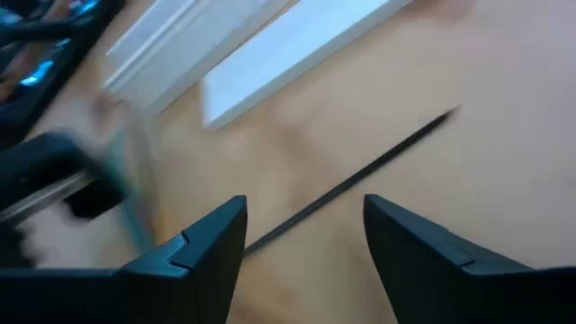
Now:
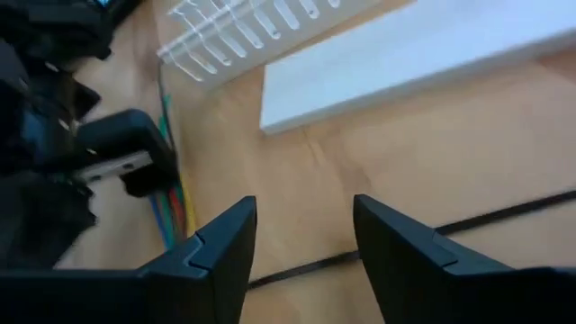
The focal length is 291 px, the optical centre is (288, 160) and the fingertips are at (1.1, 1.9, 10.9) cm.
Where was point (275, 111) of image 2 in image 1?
[220, 104]
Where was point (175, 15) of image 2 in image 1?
[111, 54]
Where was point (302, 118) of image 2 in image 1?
[244, 103]
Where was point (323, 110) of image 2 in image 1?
[262, 89]
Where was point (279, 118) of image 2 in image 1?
[223, 109]
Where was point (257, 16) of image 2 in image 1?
[185, 37]
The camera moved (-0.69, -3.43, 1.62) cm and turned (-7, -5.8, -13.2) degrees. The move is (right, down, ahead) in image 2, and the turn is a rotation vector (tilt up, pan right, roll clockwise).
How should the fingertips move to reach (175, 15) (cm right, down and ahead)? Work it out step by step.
Same point in image 1: (111, 54)
Lens distortion: small
Without the rotation = (111, 54) rotated by (7, 5.8, 13.2) degrees = (172, -17)
Disparity in y = -17 - 15 = -32 px
Pixels from centre = -17 - 160 = -177 px
Depth = (focal length * move down - pixels from centre * move ahead) / disparity = (291 * (-3.43) - (-177) * 1.62) / (-32) = (-998.13 - (-286.74)) / (-32) = -711.39 / (-32) = 22.2 cm
Right of the camera ~ -8.7 cm
Down from the camera ~ -11.2 cm
Offset = (right, down, depth) - fingertips = (-8.7, -11.2, 22.2) - (1.1, 1.9, 10.9) = (-9.8, -13.1, 11.3) cm
Between the fingers? no
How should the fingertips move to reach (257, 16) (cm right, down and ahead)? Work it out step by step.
Same point in image 1: (185, 37)
Lens distortion: small
Without the rotation = (185, 37) rotated by (7, 5.8, 13.2) degrees = (247, -22)
Disparity in y = -22 - 16 = -38 px
Pixels from centre = -22 - 160 = -182 px
Depth = (focal length * move down - pixels from centre * move ahead) / disparity = (291 * (-3.43) - (-182) * 1.62) / (-38) = (-998.13 - (-294.84)) / (-38) = -703.29 / (-38) = 18.5 cm
Right of the camera = (x - centre x) * depth / focal length = (257 - 288) * 18.5 / 291 = -2.0 cm
Down from the camera = (y - centre y) * depth / focal length = (16 - 160) * 18.5 / 291 = -9.2 cm
Offset = (right, down, depth) - fingertips = (-2.0, -9.2, 18.5) - (1.1, 1.9, 10.9) = (-3.1, -11.1, 7.6) cm
Between the fingers? no
